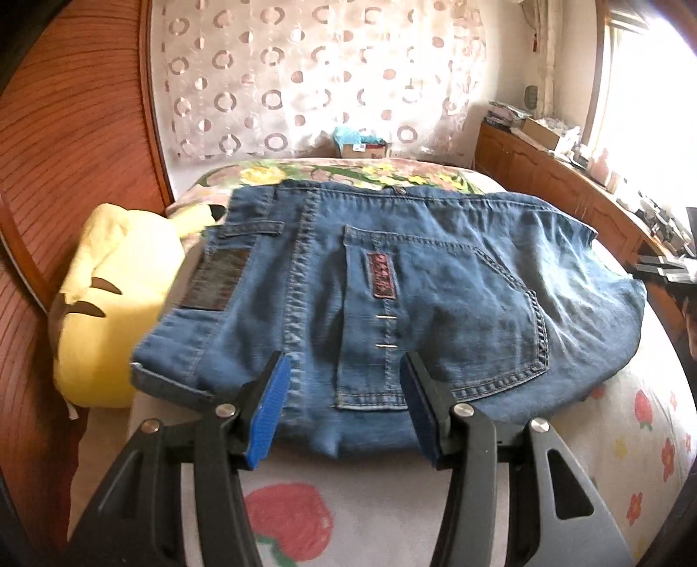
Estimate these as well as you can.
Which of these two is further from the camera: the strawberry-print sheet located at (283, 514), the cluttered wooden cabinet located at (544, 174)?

The cluttered wooden cabinet

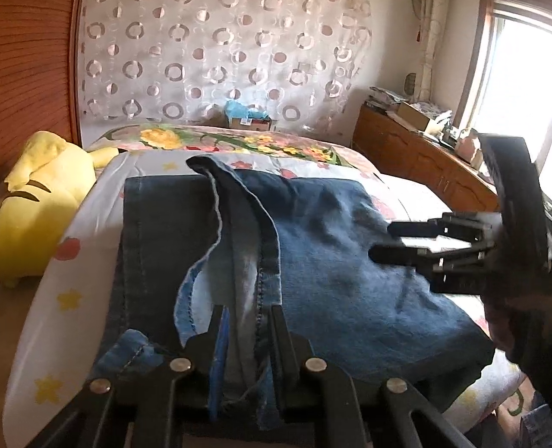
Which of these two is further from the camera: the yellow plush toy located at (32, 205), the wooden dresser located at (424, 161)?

The wooden dresser

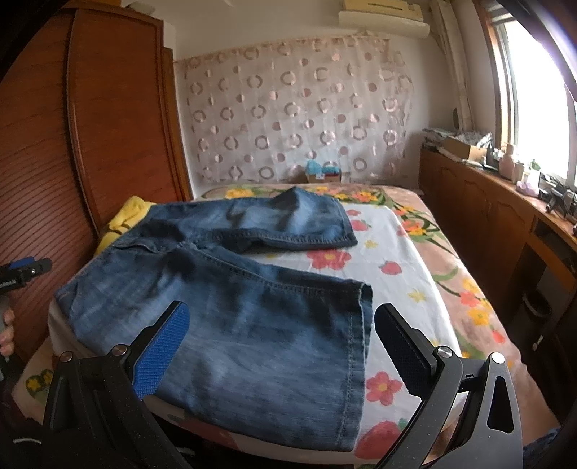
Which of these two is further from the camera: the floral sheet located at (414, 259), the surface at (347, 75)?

The surface at (347, 75)

